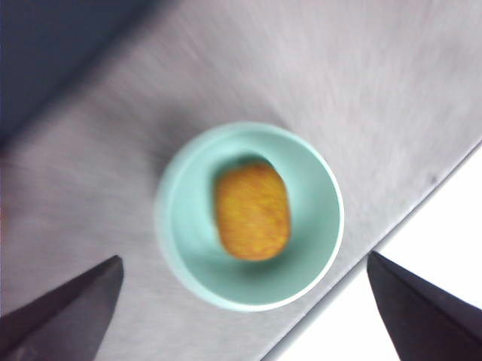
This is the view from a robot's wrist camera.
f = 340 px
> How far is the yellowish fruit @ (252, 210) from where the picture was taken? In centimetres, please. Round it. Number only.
23
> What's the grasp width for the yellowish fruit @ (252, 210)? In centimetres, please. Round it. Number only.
5
